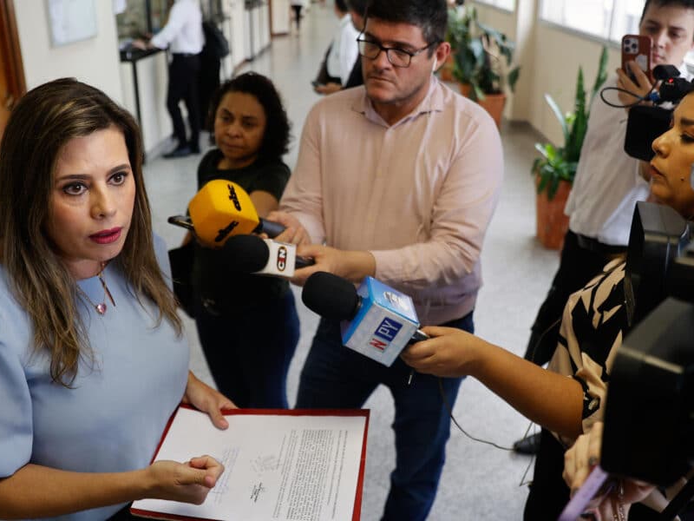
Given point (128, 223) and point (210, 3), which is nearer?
point (128, 223)

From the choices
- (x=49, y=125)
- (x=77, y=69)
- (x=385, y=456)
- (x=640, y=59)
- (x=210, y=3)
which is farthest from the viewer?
(x=210, y=3)

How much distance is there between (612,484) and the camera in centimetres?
76

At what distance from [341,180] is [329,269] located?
14.3 inches

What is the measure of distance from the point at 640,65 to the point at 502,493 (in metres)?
1.49

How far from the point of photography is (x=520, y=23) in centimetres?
709

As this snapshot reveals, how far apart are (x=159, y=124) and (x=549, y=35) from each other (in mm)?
3936

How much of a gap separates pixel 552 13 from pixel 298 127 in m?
2.86

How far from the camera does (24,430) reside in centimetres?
104

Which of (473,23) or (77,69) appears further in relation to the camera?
(473,23)

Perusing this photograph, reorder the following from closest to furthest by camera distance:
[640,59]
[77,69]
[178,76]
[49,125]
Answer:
[49,125], [640,59], [77,69], [178,76]

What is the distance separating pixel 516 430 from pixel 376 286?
5.68ft

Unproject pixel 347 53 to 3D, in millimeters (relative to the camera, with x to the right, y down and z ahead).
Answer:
(2, -1306, 4149)

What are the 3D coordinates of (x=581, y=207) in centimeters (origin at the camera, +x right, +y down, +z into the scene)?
(84, -19, 237)

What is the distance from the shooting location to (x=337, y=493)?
1129mm

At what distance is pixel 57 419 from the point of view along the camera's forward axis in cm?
108

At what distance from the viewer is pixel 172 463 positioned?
3.47 ft

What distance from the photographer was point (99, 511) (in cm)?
120

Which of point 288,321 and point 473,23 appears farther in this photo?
point 473,23

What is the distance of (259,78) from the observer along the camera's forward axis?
2.14 m

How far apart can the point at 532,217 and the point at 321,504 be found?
13.0 ft

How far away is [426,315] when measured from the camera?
1705 millimetres

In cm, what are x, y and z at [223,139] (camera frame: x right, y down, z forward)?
(-39, -38, 208)
